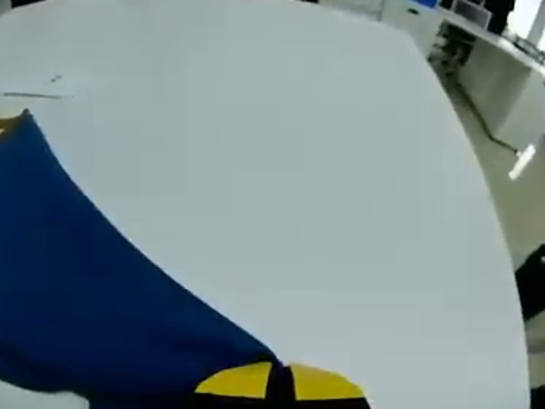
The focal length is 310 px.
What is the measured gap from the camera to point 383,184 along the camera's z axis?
22.8 centimetres

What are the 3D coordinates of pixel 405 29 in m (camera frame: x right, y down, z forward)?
(0.848, -1.138, 1.640)

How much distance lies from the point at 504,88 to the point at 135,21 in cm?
262.1

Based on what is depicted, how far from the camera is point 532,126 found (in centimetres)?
181.0

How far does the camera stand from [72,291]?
0.419ft

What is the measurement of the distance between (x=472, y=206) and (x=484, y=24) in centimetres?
336.4

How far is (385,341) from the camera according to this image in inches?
5.74

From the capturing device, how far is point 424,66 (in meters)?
0.468

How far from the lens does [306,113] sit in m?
0.279

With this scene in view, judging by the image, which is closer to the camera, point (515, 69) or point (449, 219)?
point (449, 219)

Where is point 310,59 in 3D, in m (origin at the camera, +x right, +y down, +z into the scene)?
(0.050, -0.193, 0.378)

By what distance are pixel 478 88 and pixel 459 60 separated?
67.4 cm

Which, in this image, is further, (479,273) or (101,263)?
(479,273)

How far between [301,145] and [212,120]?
7.7 centimetres

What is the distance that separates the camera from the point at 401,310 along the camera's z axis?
6.27 inches

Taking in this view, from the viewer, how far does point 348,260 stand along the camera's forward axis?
177mm

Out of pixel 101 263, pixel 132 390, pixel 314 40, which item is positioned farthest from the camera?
pixel 314 40

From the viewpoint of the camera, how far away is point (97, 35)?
15.24 inches

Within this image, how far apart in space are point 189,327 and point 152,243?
6.1 cm

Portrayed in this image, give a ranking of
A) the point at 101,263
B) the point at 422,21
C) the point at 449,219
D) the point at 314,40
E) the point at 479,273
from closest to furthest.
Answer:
the point at 101,263
the point at 479,273
the point at 449,219
the point at 314,40
the point at 422,21

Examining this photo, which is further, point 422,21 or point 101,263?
point 422,21

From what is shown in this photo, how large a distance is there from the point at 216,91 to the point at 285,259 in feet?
0.626

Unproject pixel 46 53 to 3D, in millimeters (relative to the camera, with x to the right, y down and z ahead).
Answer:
(-348, -240, 342)
